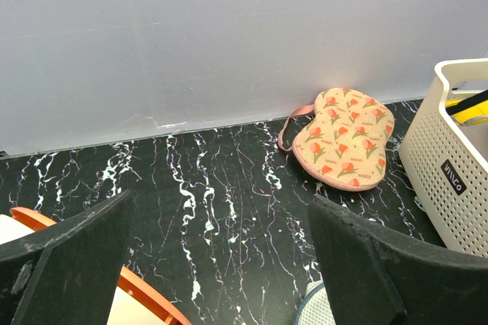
<question>Along the tool's pointing axis, how far past the tip is the white basket at x=473, y=216 (mm)? Just the number.</question>
<answer>128</answer>
<question>is the white basket at x=473, y=216 more right than the gripper fingers
Return a boolean.</question>
<answer>true</answer>
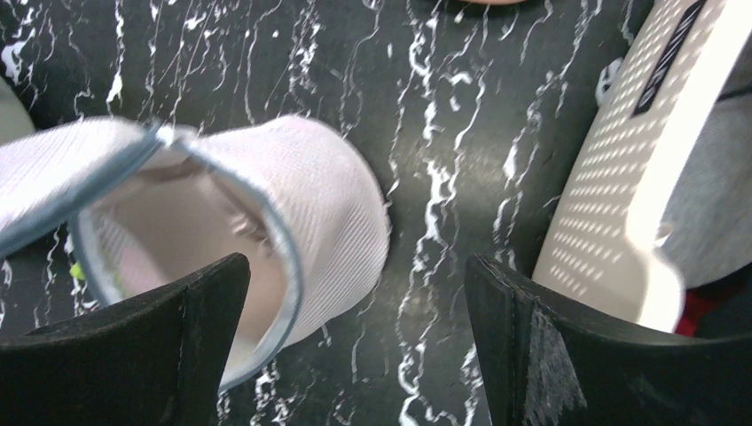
<question>Along the tool's pointing axis, how far past the tip is the white slotted basket at x=677, y=74 (mm)? Just the number.</question>
<answer>55</answer>
<question>is the white slotted basket at x=677, y=74 more right than the gripper fingers
Return a boolean.</question>
<answer>true</answer>
